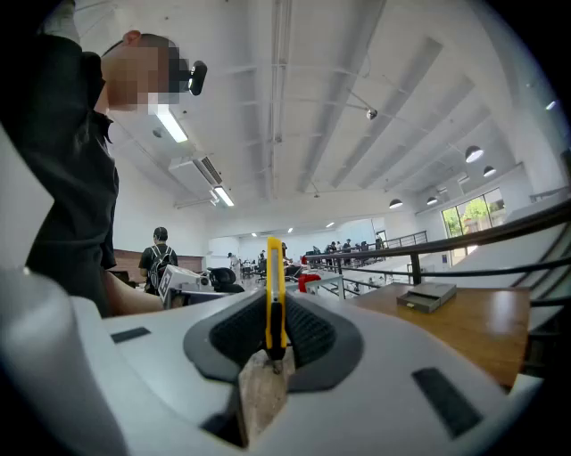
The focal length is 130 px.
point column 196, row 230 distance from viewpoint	14.8 feet
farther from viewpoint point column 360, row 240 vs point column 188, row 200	point column 360, row 240
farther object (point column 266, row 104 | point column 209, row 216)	point column 209, row 216
